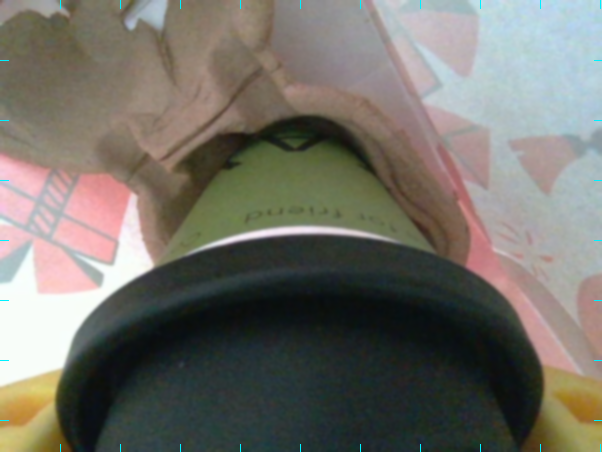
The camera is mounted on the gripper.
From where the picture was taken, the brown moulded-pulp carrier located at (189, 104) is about 0.121 m away.
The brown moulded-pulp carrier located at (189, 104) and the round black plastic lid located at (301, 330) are 0.094 m apart.
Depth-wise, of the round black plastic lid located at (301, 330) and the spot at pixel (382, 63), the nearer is the round black plastic lid located at (301, 330).
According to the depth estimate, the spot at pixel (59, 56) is 0.116 m from the camera.
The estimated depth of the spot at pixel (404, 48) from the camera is 0.132 m.
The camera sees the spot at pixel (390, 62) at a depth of 0.135 m.
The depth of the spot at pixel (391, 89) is 0.141 m.
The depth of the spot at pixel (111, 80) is 0.125 m.
